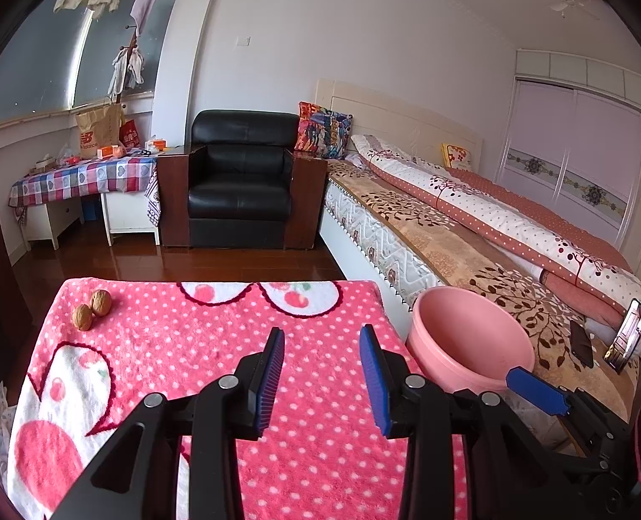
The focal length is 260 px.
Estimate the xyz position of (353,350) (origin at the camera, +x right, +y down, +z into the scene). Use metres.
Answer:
(0.041, 0.113, 0.308)

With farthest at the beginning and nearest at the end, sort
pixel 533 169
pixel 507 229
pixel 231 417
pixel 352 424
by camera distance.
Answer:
pixel 533 169 > pixel 507 229 > pixel 352 424 > pixel 231 417

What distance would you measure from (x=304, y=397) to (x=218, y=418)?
0.21 metres

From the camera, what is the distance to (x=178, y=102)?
1.39 meters

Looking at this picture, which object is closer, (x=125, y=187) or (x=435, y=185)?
(x=435, y=185)

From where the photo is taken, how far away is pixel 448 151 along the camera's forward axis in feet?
6.45

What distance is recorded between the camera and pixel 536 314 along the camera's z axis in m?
0.40

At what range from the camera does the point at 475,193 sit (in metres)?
0.83

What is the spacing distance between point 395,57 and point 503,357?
2271mm

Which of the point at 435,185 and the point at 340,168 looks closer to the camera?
the point at 435,185

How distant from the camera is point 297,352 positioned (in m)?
0.29

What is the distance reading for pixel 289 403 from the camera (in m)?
0.23

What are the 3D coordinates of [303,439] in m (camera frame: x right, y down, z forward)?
(-0.016, 0.167, 0.198)

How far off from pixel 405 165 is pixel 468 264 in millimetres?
788

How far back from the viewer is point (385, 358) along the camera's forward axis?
0.300ft

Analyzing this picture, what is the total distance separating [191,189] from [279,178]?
1.816 feet

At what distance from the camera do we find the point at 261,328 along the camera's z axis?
31.5cm
